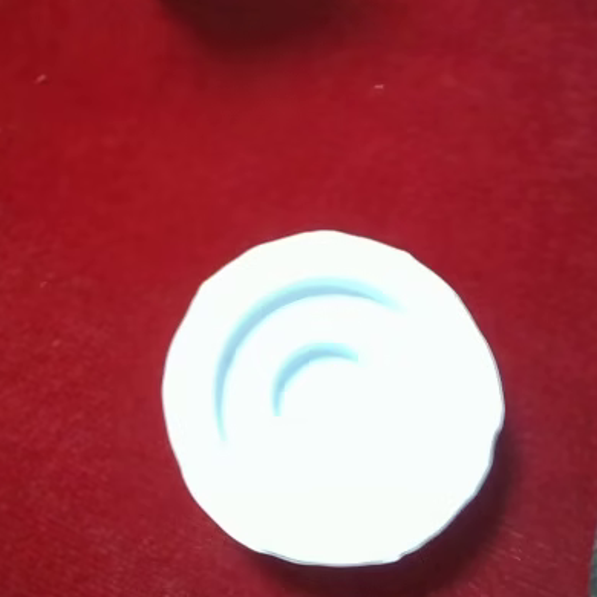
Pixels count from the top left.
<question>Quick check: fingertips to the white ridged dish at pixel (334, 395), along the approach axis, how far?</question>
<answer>16.6 centimeters</answer>
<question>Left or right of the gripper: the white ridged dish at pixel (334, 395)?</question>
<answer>right</answer>
